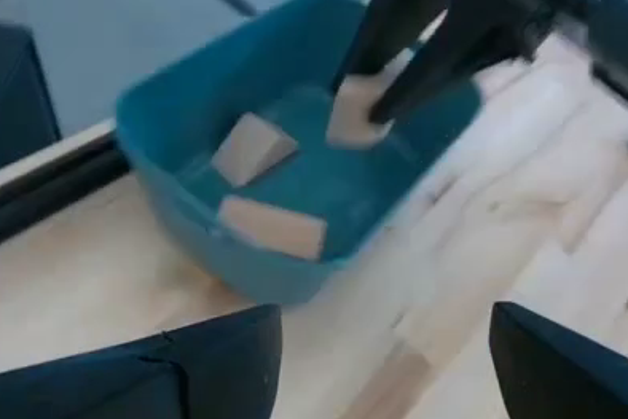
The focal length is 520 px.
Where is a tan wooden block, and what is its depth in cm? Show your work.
Location: (257, 145)
Opposite edges: (230, 180), (274, 126)
Span in pixels = sqrt((274 - 230)^2 + (180 - 126)^2) = 70 px
True span: about 4.6 cm
Depth = focal length * true span / span in pixels = 520 * 4.6 / 70 = 34.2 cm
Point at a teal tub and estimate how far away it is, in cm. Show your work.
Location: (271, 64)
Opposite edges: (196, 53), (385, 217)
Span in pixels = sqrt((385 - 196)^2 + (217 - 53)^2) = 250 px
True span: about 15.9 cm
Depth = focal length * true span / span in pixels = 520 * 15.9 / 250 = 33.1 cm
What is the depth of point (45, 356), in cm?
25.9
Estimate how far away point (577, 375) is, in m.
0.074
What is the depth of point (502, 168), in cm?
41.7
